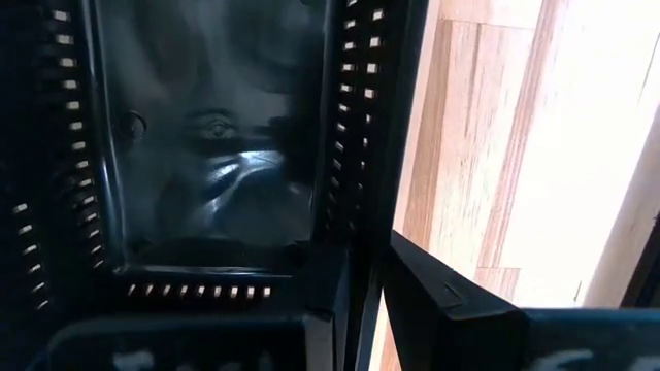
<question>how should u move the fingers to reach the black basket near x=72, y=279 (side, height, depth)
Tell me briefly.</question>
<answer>That's 0.117 meters to the left, 0.027 meters down and 0.016 meters forward.</answer>
